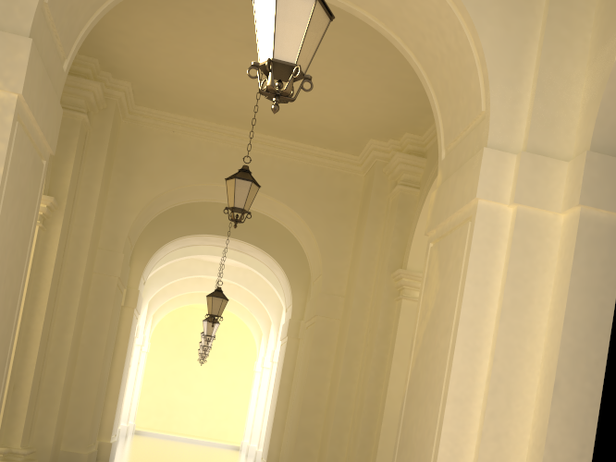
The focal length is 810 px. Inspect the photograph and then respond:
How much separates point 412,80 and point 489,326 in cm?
622

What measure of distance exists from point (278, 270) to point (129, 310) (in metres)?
3.72

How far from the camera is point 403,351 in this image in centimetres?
1285

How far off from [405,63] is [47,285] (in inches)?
245

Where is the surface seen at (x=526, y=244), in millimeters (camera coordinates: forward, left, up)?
(6578, -1768, -106)

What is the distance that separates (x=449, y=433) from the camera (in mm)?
6259

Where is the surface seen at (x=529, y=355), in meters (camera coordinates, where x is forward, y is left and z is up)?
(6.39, -1.78, -0.98)

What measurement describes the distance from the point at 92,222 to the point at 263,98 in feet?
11.2

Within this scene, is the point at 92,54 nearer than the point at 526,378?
No

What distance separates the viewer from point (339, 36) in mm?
11198

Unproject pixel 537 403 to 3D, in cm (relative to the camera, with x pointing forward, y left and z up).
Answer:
(626, -183, -135)

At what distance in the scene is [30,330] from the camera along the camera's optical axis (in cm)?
1245

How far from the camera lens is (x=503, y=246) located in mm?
6654

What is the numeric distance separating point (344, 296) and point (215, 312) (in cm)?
360

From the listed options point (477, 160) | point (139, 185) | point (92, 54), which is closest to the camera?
point (477, 160)

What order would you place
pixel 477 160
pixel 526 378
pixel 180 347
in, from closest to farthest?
pixel 526 378, pixel 477 160, pixel 180 347

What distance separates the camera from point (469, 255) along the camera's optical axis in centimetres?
660

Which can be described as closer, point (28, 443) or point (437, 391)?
point (437, 391)

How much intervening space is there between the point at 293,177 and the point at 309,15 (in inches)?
413

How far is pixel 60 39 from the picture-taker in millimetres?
7332

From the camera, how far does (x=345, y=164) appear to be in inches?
610

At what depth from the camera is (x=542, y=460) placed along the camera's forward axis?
592cm

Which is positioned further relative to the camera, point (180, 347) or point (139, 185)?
point (180, 347)
